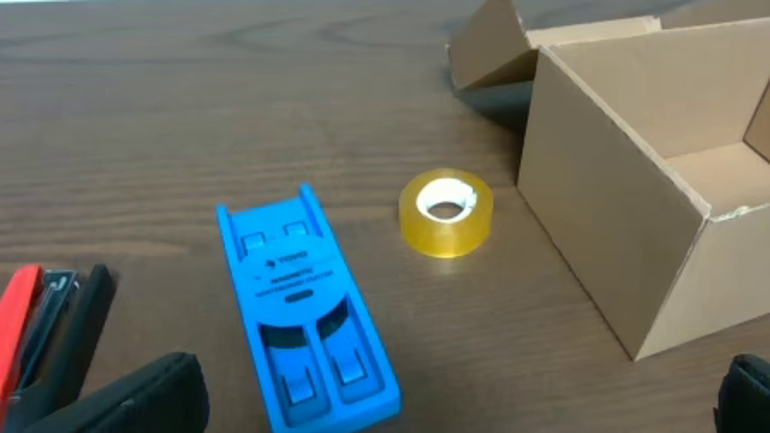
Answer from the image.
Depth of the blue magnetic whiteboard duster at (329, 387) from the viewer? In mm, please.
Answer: 230 millimetres.
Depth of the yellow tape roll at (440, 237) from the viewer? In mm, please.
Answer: 308 millimetres.
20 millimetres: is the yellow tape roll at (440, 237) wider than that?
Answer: Yes.
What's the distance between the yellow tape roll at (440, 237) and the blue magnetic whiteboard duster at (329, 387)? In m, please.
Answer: 0.105 metres.
